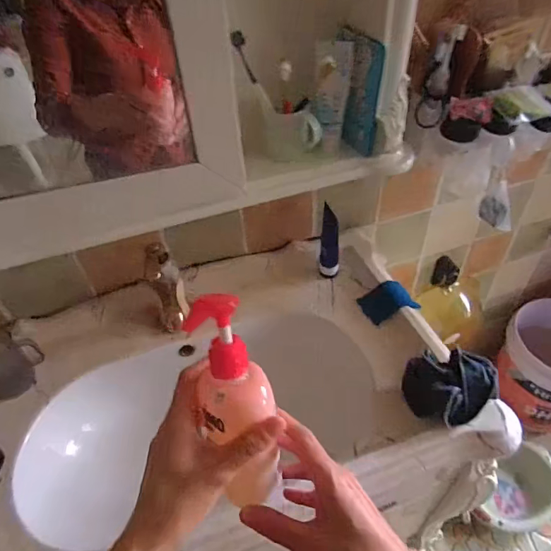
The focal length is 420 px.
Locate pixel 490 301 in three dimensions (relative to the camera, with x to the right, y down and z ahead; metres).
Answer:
(0.650, 0.078, 1.270)

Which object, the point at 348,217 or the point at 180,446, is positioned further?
the point at 348,217

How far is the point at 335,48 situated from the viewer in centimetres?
56.4

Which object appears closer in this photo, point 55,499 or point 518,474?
point 55,499

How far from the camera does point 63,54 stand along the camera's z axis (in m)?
0.91

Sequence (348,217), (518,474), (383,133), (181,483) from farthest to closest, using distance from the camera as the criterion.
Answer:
(518,474), (348,217), (383,133), (181,483)

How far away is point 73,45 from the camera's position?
2.976 feet

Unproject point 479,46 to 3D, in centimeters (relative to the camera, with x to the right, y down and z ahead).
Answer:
(29.5, -33.1, 60.8)

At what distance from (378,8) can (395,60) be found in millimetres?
66

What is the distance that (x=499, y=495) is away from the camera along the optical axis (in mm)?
1268

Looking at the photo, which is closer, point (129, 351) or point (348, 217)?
point (129, 351)

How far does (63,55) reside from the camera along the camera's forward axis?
909 mm

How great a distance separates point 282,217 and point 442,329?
26.30 inches

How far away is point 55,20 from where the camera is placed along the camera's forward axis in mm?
875

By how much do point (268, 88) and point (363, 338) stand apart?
44.8cm

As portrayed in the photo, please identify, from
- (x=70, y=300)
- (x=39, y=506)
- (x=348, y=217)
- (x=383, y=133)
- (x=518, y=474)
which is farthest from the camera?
(x=518, y=474)

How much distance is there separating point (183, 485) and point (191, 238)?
53.4 centimetres

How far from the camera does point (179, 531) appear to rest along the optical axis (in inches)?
11.42

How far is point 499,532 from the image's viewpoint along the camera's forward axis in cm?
117.8

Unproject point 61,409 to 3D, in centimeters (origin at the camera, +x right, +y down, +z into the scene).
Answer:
(-35.4, 22.1, 69.5)

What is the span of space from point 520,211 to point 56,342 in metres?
1.09

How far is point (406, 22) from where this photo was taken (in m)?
0.53

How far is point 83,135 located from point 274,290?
0.60 m
